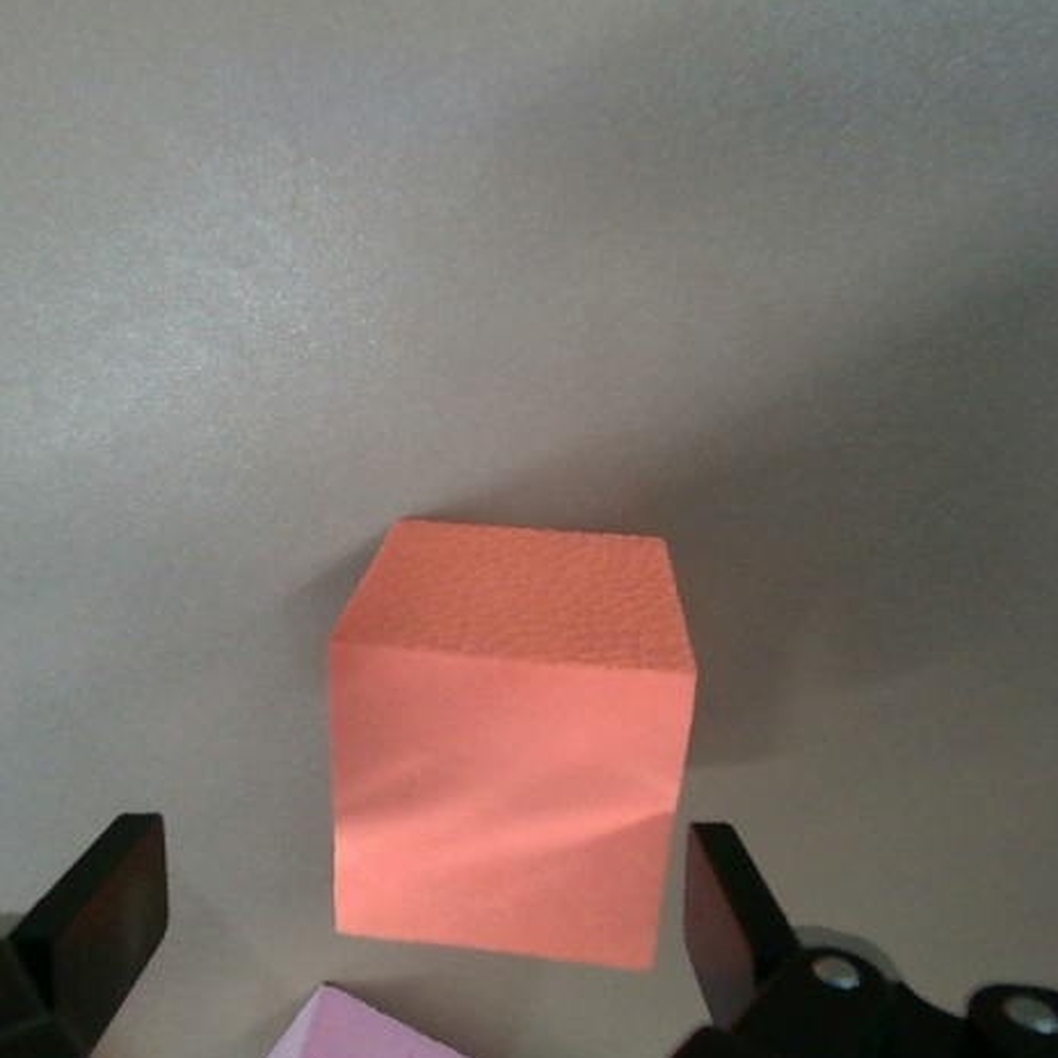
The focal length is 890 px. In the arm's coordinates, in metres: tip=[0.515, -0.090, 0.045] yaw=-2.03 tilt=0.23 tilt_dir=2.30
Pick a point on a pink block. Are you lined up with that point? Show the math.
Pink block: at (334, 1036)
Spot straight below the gripper: (426, 867)
Offset right in the picture ≈ -0.035 m
Offset up in the picture ≈ -0.091 m
Picture right, in the arm's axes = (cos(yaw), sin(yaw)) = (cos(-2.03), sin(-2.03)) = (-0.443, -0.896)
Picture up, in the arm's axes = (-sin(yaw), cos(yaw)) = (0.896, -0.443)
Move = offset right · picture right + offset up · picture up = -0.035 · (-0.443, -0.896) + (-0.091) · (0.896, -0.443) = (-0.066, 0.072) m
Target = tip + move = (0.515, -0.090) + (-0.066, 0.072) = (0.449, -0.018) m
Length of the move = √((-0.066)² + 0.072²) = 0.098 m
Lined up (within 0.02 m)? 0.098 ≥ 0.02, so no
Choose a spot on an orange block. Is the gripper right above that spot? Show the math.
Orange block: at (513, 661)
Spot straight below the gripper: (426, 867)
Offset right in the picture ≈ 0.016 m
Offset up in the picture ≈ 0.046 m
Picture right, in the arm's axes = (cos(yaw), sin(yaw)) = (cos(-2.03), sin(-2.03)) = (-0.443, -0.896)
Picture up, in the arm's axes = (-sin(yaw), cos(yaw)) = (0.896, -0.443)
Move = offset right · picture right + offset up · picture up = 0.016 · (-0.443, -0.896) + 0.046 · (0.896, -0.443) = (0.034, -0.035) m
Target = tip + move = (0.515, -0.090) + (0.034, -0.035) = (0.549, -0.125) m
Length of the move = √(0.034² + (-0.035)²) = 0.049 m
Lined up (within 0.02 m)? 0.049 ≥ 0.02, so no
